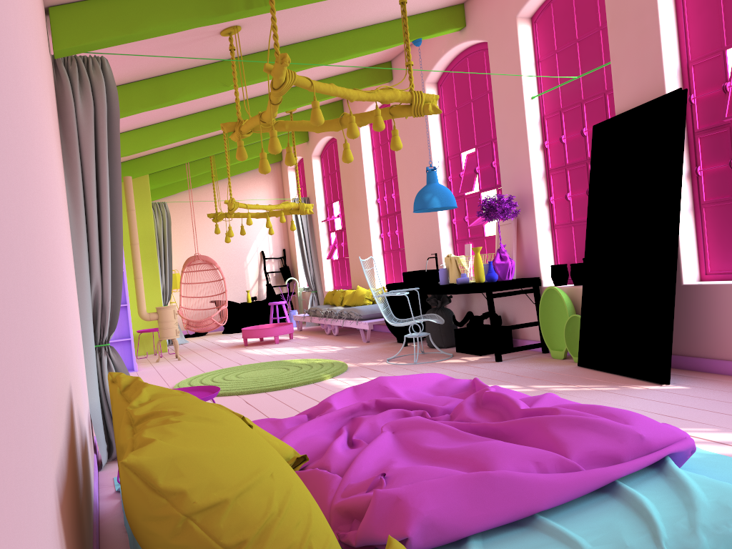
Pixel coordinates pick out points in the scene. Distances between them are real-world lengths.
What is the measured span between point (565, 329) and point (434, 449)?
13.3ft

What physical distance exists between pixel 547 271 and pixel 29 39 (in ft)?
18.7

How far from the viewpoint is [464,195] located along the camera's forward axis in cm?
838

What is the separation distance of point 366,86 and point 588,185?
13.7 feet

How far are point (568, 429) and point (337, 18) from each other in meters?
5.23

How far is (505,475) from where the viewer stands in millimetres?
2034

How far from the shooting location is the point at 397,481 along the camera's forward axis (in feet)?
6.61

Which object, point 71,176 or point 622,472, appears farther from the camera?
point 71,176

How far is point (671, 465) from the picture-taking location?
2.36 meters

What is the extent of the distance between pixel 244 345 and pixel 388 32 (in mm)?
5753

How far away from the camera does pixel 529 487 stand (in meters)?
2.04

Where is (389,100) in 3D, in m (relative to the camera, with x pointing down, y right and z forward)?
(-1.44, 0.18, 5.03)

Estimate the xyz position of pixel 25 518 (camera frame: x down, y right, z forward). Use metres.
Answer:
(0.30, -0.44, 0.81)

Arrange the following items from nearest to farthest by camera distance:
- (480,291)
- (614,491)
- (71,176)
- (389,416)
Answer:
1. (614,491)
2. (389,416)
3. (71,176)
4. (480,291)

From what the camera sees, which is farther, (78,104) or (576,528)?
(78,104)

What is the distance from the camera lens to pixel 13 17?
4.98 ft

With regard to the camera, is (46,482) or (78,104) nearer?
(46,482)

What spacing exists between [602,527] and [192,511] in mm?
1282

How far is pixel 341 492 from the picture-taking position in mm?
2149

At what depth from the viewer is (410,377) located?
3.55 m

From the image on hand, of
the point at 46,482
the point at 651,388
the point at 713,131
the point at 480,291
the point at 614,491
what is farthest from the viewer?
the point at 480,291

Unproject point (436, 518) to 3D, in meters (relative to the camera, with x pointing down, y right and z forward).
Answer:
(0.70, 0.21, 1.87)

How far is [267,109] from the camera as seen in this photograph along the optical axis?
4868mm
